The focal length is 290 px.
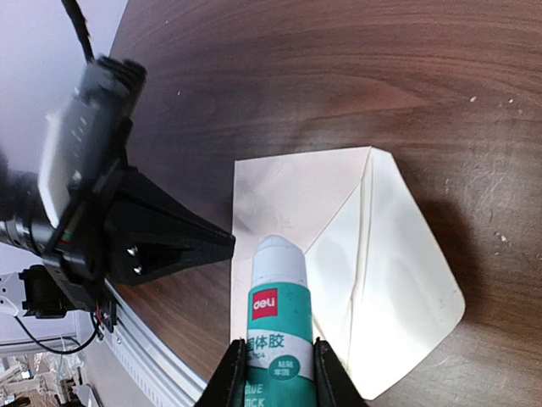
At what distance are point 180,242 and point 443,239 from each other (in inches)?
5.78

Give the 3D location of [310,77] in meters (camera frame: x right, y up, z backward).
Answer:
(0.025, 0.087, -0.190)

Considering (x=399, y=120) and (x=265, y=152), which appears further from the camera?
(x=265, y=152)

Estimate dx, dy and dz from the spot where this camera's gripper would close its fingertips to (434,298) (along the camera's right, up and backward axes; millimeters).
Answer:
(83, 3, -39)

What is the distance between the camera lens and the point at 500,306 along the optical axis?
0.362 feet

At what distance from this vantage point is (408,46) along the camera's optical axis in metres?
0.146

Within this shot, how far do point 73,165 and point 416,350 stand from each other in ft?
0.664

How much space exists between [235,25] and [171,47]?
12.4 centimetres

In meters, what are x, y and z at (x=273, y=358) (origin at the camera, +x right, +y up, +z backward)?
(-0.001, -0.046, -0.076)

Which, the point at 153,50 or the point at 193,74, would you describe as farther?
the point at 153,50

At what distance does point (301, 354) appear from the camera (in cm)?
7.8

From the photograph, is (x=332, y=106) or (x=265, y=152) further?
(x=265, y=152)

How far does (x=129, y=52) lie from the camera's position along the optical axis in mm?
417

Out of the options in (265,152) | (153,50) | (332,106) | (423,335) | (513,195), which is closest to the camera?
(513,195)

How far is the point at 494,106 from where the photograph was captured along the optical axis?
4.58 inches

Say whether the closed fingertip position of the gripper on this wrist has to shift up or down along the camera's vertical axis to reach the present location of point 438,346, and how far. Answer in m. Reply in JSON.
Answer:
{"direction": "down", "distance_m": 0.026}

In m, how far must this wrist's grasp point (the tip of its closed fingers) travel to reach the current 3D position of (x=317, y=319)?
0.091

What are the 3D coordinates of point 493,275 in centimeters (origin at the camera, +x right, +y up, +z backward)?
(11.2, -3.8, -11.5)

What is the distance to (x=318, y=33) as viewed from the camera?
0.187 m

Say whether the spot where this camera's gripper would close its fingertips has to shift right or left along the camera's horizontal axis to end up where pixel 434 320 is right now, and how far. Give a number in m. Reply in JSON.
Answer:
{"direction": "right", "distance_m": 0.084}

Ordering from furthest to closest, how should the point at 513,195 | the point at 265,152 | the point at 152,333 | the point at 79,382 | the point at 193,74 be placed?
the point at 79,382 → the point at 152,333 → the point at 193,74 → the point at 265,152 → the point at 513,195

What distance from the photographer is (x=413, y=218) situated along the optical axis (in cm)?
14.3

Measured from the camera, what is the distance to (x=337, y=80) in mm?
177

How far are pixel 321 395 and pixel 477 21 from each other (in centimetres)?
19.8

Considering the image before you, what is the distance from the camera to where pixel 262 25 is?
8.72 inches

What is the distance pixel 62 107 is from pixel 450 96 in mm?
190

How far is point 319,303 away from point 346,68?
0.155 metres
